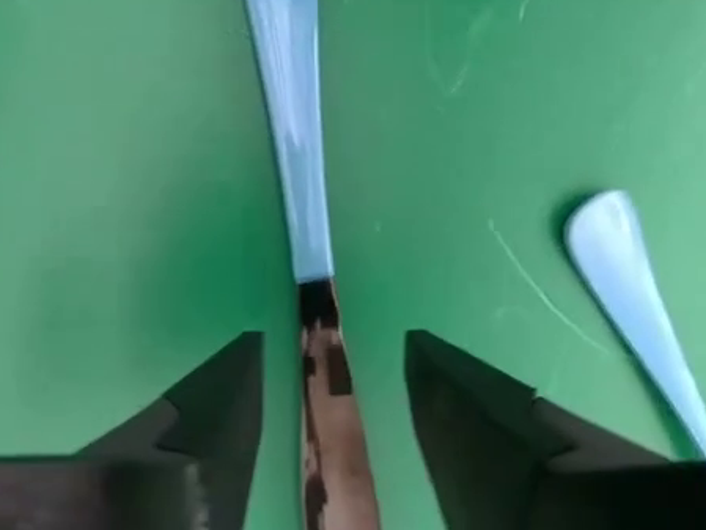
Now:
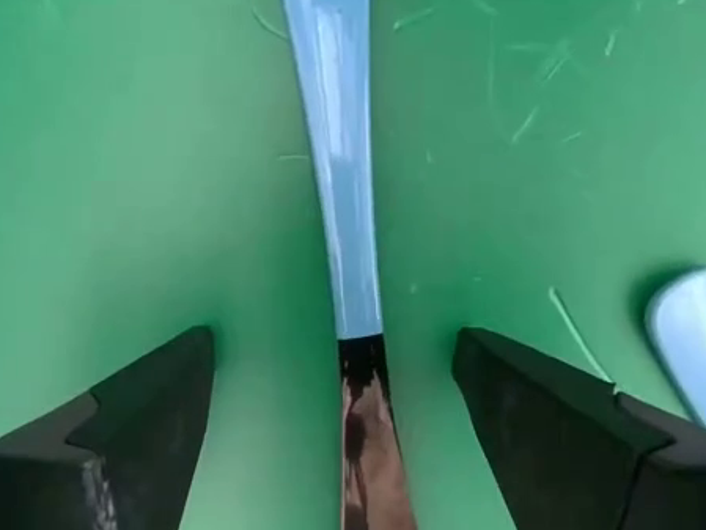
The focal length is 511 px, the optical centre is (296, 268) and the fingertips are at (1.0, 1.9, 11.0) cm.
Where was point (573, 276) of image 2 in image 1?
[502, 205]
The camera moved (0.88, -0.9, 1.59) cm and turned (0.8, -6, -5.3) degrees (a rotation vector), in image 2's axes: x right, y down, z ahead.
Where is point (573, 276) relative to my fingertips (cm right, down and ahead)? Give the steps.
Same point in image 1: (502, 205)
Lens distortion: small
Corrected for the turn = (502, 205) rotated by (-0.8, 6, 5.3) degrees = (572, 232)
Parallax in y = 232 - 276 = -44 px
Pixels from centre = 232 - 268 = -36 px
Depth = (focal length · move down - pixels from centre · move ahead) / parallax = (511 · (-0.9) - (-36) · 1.59) / (-44) = (-459.9 - (-57.24)) / (-44) = -402.66 / (-44) = 9.2 cm
Right of the camera = (x - centre x) · depth / focal length = (573 - 296) · 9.2 / 511 = 5.0 cm
Down from the camera = (y - centre y) · depth / focal length = (276 - 268) · 9.2 / 511 = 0.1 cm
Offset = (right, down, depth) - fingertips = (5.0, 0.1, 9.2) - (1.0, 1.9, 11.0) = (4.0, -1.8, -1.8) cm
Would the fingertips close on that exact spot? no
